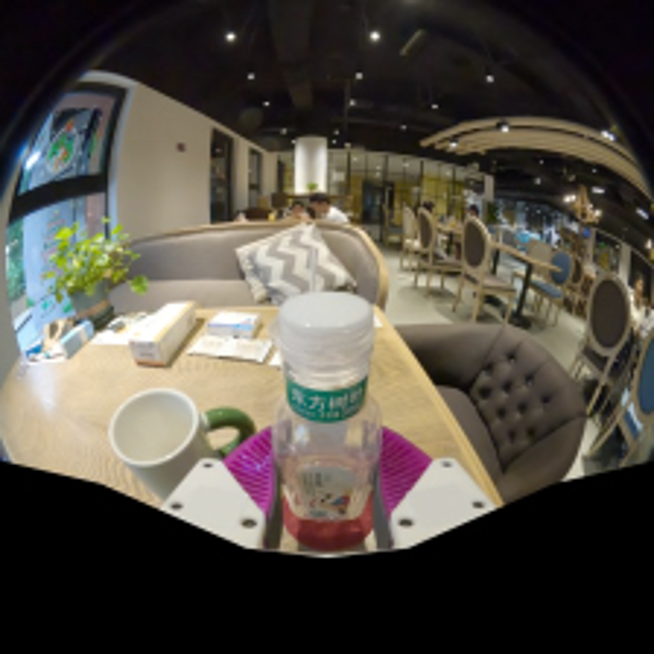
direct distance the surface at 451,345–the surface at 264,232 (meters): 1.16
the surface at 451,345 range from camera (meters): 0.70
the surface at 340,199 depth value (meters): 5.18
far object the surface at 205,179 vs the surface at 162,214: surface at 205,179
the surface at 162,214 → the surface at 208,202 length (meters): 1.22
